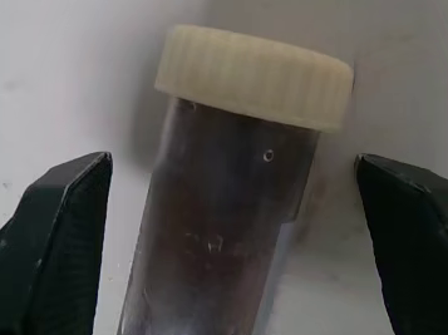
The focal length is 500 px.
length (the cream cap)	3 cm
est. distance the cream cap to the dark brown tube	3 cm
